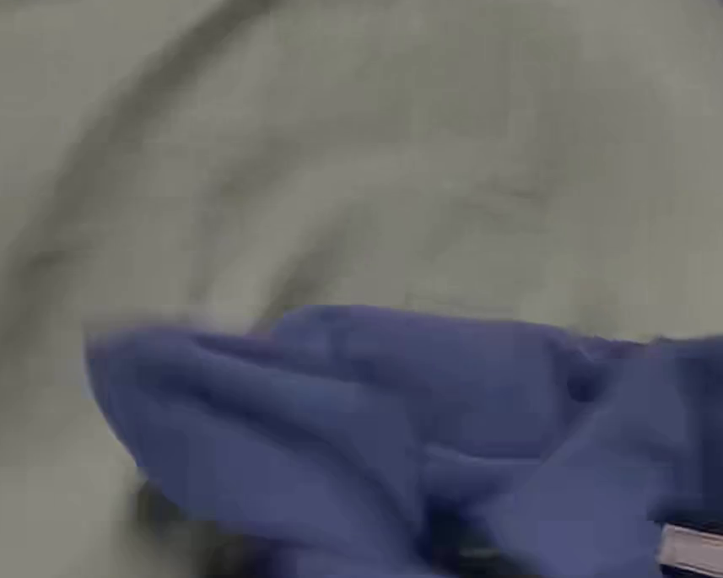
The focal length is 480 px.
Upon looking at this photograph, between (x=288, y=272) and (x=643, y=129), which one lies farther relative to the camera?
(x=643, y=129)

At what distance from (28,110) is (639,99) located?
0.367 m

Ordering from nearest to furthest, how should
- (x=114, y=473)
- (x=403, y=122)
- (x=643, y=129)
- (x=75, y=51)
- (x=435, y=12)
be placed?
(x=114, y=473), (x=75, y=51), (x=403, y=122), (x=435, y=12), (x=643, y=129)

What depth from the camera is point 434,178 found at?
19.0cm

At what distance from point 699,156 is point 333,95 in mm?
309

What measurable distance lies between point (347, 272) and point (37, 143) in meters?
0.115

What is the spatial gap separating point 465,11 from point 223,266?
0.212m

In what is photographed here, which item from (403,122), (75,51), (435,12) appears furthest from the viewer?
(435,12)

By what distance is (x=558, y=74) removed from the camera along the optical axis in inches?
10.26

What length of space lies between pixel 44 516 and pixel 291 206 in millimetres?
124

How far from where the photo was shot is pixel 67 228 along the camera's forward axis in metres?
0.129

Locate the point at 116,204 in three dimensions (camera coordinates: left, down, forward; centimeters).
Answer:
(7.7, -2.7, 13.8)

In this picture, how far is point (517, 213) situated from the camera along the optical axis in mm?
202

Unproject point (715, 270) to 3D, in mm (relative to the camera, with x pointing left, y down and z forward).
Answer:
(-234, -14, 262)

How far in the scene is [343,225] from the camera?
167mm

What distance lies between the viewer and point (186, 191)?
149 mm

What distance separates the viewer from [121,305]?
128 mm

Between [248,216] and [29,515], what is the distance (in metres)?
0.114

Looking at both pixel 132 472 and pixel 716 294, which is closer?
pixel 132 472

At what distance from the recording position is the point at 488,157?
0.208 meters

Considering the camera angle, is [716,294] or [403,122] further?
[716,294]

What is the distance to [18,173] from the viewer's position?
0.128m

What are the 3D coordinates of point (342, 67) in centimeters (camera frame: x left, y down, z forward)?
(0.9, -9.6, 19.4)
